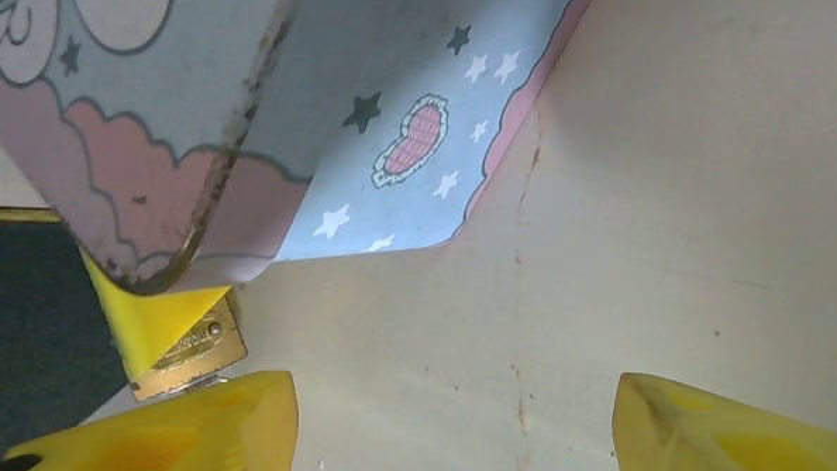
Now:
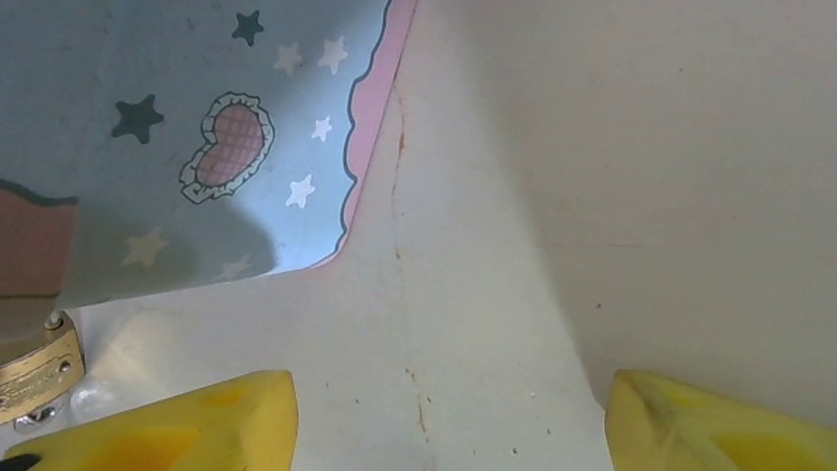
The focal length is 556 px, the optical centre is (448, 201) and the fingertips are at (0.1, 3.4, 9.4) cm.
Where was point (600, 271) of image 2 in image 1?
[723, 303]
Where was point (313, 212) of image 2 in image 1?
[448, 202]
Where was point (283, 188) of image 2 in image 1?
[437, 180]
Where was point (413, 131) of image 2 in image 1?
[549, 147]
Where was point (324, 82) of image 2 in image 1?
[493, 90]
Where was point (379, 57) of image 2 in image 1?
[536, 71]
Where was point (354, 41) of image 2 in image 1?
[524, 56]
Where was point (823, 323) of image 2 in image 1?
out of view
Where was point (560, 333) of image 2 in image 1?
[674, 354]
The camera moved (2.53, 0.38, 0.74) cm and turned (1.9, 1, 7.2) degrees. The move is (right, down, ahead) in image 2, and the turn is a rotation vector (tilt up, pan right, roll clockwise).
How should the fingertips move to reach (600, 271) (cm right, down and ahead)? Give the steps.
Match in image 1: (723, 303)
Lens distortion: small
Corrected for the turn = (723, 303) rotated by (-1.9, -1, -7.2) degrees = (724, 286)
Disparity in x = 724 - 600 = 124 px
Pixels from centre = 724 - 448 = 276 px
Depth = (focal length × move right - pixels from centre × move ahead) / disparity = (556 × 2.53 - 276 × 0.74) / 124 = (1406.68 - 204.24) / 124 = 1202.44 / 124 = 9.7 cm
Right of the camera = (x - centre x) × depth / focal length = (600 - 448) × 9.7 / 556 = 2.7 cm
Down from the camera = (y - centre y) × depth / focal length = (271 - 201) × 9.7 / 556 = 1.2 cm
Offset = (right, down, depth) - fingertips = (2.7, 1.2, 9.7) - (0.1, 3.4, 9.4) = (2.6, -2.2, 0.3) cm
Between the fingers? maybe
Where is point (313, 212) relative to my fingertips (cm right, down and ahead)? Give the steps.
Match in image 1: (448, 202)
Lens distortion: small
Corrected for the turn = (448, 202) rotated by (-1.9, -1, -7.2) degrees = (440, 221)
Disparity in x = 440 - 313 = 127 px
Pixels from centre = 440 - 448 = -8 px
Depth = (focal length × move right - pixels from centre × move ahead) / disparity = (556 × 2.53 - (-8) × 0.74) / 127 = (1406.68 - (-5.92)) / 127 = 1412.6 / 127 = 11.1 cm
Right of the camera = (x - centre x) × depth / focal length = (313 - 448) × 11.1 / 556 = -2.7 cm
Down from the camera = (y - centre y) × depth / focal length = (212 - 201) × 11.1 / 556 = 0.2 cm
Offset = (right, down, depth) - fingertips = (-2.7, 0.2, 11.1) - (0.1, 3.4, 9.4) = (-2.8, -3.2, 1.7) cm
Between the fingers? no
